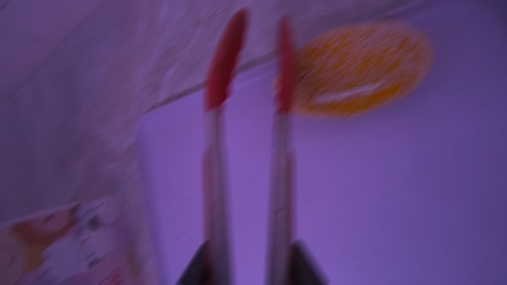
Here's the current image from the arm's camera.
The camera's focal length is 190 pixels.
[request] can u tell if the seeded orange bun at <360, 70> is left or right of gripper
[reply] Right
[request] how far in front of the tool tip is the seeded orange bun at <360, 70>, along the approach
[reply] 7 centimeters
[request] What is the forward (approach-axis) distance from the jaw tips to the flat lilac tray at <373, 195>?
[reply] 7 centimeters
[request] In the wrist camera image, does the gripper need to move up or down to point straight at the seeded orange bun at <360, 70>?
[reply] Up
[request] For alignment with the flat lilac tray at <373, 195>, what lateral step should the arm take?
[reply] Right by 11 centimeters
